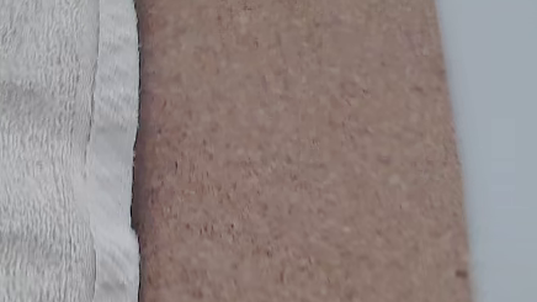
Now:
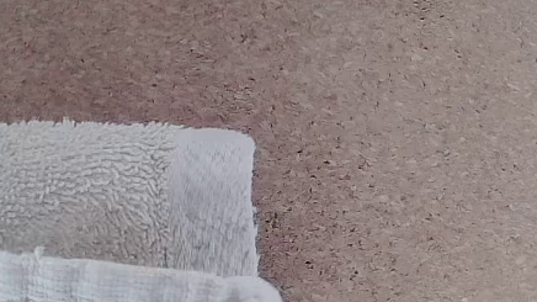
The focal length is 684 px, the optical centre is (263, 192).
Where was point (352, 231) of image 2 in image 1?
[221, 189]
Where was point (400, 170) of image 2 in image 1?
[250, 126]
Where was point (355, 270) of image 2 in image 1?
[231, 223]
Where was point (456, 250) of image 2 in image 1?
[324, 185]
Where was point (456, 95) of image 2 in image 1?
[289, 46]
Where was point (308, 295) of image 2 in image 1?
[193, 255]
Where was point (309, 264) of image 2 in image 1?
[187, 227]
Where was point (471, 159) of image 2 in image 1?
[317, 98]
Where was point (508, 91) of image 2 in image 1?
[342, 27]
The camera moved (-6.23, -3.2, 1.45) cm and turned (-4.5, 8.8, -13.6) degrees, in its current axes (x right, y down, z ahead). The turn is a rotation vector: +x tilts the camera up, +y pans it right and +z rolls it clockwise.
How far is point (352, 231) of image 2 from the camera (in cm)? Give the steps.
Match in image 1: (221, 189)
Lens distortion: small
Corrected for the turn = (221, 189) rotated by (4.5, -8.8, 13.6) degrees = (123, 112)
Parallax in x = 123 - 352 = -229 px
Pixels from centre = 123 - 263 = -140 px
Depth = (focal length × move right - pixels from centre × move ahead) / parallax = (684 × (-6.23) - (-140) × 1.45) / (-229) = (-4261.32 - (-203)) / (-229) = -4058.32 / (-229) = 17.7 cm
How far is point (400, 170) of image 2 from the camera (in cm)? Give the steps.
Match in image 1: (250, 126)
Lens distortion: small
Corrected for the turn = (250, 126) rotated by (4.5, -8.8, 13.6) degrees = (167, 57)
Parallax in x = 167 - 400 = -233 px
Pixels from centre = 167 - 263 = -96 px
Depth = (focal length × move right - pixels from centre × move ahead) / parallax = (684 × (-6.23) - (-96) × 1.45) / (-233) = (-4261.32 - (-139.2)) / (-233) = -4122.12 / (-233) = 17.7 cm
